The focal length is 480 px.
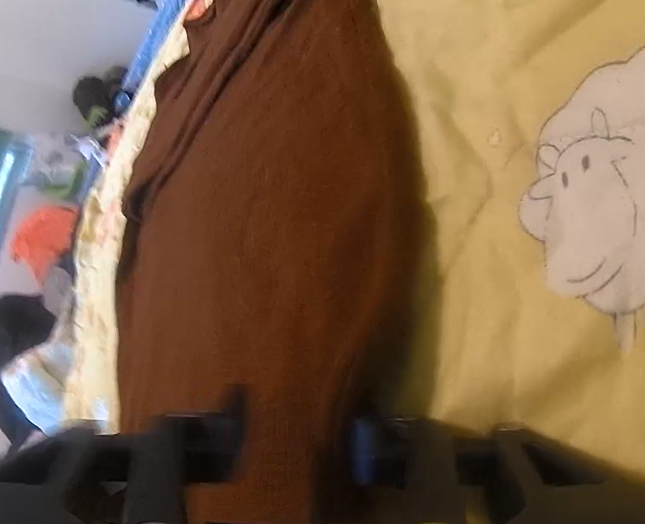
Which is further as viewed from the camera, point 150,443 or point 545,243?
point 545,243

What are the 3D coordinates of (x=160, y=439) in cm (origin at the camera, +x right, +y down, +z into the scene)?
(-3.0, 3.3, 8.1)

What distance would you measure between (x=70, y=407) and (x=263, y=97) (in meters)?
0.72

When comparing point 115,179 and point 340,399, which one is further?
point 115,179

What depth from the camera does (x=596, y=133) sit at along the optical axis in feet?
0.32

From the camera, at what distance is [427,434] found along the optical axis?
0.09m

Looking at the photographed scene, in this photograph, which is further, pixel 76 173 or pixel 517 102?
pixel 76 173

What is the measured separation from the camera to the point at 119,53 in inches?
104.24

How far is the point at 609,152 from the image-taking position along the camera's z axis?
95mm

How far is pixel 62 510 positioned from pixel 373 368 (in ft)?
0.33

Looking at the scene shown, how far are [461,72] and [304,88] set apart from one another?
0.10m

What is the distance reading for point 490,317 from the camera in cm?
11.6

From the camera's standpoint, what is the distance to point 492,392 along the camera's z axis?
10.9 cm

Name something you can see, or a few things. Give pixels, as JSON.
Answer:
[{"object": "ribbed hem", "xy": [277, 471]}]

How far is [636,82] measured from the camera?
0.09 m

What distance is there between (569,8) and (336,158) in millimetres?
101

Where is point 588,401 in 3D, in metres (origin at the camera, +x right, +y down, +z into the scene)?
(0.057, 0.029, 0.087)

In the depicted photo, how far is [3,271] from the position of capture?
2.12m
